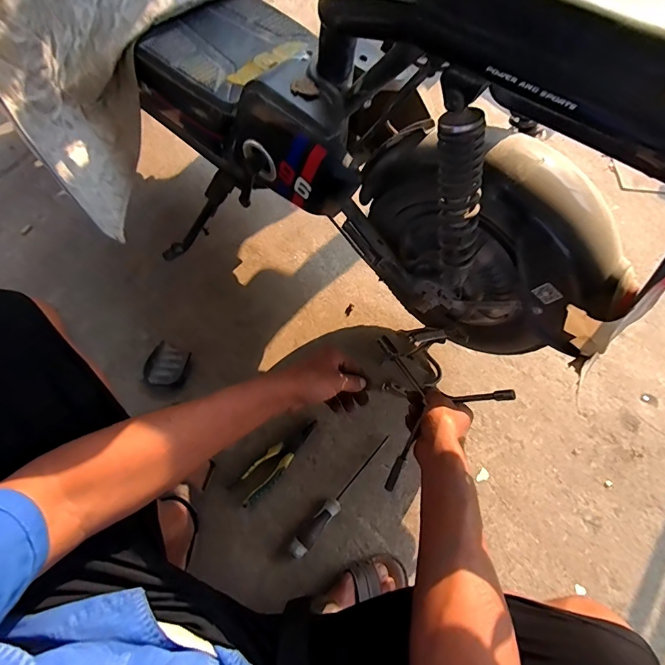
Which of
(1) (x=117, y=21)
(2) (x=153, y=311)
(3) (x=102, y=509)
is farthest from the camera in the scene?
(2) (x=153, y=311)

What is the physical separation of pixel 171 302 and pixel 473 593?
0.72 meters

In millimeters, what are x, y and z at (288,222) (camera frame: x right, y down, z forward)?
(-101, -251, 908)

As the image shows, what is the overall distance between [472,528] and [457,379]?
0.43 metres

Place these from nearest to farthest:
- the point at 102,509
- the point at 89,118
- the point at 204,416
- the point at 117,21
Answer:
the point at 102,509, the point at 204,416, the point at 117,21, the point at 89,118

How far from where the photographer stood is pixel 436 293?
59.4 centimetres

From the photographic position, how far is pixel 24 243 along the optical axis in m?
0.85

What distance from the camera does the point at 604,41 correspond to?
287 millimetres

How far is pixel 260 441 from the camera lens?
2.419 ft

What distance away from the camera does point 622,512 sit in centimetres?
70.4

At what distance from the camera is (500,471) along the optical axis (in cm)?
73.0

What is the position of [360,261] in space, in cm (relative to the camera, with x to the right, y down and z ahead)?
(6.2, -15.8, 88.4)

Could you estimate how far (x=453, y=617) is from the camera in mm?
330

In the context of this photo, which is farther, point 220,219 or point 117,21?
point 220,219

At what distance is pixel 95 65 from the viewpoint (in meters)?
0.64

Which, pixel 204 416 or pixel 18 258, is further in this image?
pixel 18 258

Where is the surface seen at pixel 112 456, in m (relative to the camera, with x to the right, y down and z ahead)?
(-0.197, 0.111, 0.355)

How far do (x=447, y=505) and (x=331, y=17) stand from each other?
520 millimetres

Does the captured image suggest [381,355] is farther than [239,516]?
Yes

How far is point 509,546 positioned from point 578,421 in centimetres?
27.4

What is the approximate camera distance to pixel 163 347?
0.76m

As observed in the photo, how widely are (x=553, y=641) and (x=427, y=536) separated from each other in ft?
0.42

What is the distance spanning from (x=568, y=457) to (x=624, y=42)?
67.6cm
